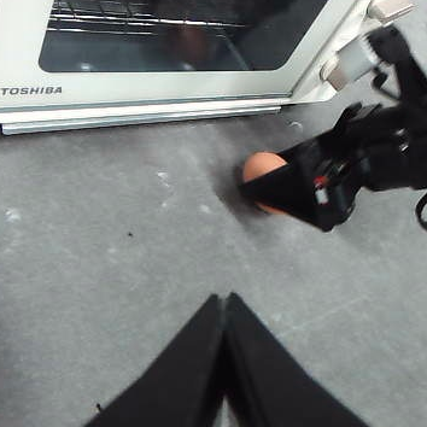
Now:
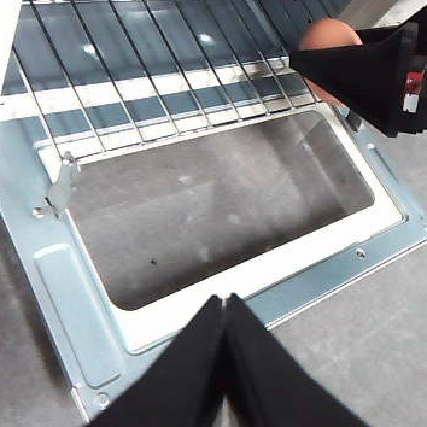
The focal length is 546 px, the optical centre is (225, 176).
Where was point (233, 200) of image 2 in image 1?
[205, 194]
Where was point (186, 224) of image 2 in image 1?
[162, 208]
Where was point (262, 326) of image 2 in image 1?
on the gripper
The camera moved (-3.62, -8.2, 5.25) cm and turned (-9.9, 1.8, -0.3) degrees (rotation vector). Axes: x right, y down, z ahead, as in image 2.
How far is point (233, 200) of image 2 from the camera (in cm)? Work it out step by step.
Match in image 1: (205, 194)
Lens distortion: small
Without the rotation = (205, 194) rotated by (9.9, -1.8, 0.3) degrees = (188, 99)
Parallax in y = 99 - 200 = -101 px
Pixels from centre = 99 - 176 = -77 px
Depth = (focal length × move down - pixels from centre × move ahead) / parallax = (546 × (-8.2) - (-77) × 5.25) / (-101) = (-4477.2 - (-404.25)) / (-101) = -4072.95 / (-101) = 40.3 cm
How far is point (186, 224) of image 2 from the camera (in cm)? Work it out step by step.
Match in image 1: (162, 208)
Lens distortion: small
Without the rotation = (162, 208) rotated by (9.9, -1.8, 0.3) degrees = (144, 113)
Parallax in y = 113 - 224 = -111 px
Pixels from centre = 113 - 176 = -63 px
Depth = (focal length × move down - pixels from centre × move ahead) / parallax = (546 × (-8.2) - (-63) × 5.25) / (-111) = (-4477.2 - (-330.75)) / (-111) = -4146.45 / (-111) = 37.4 cm
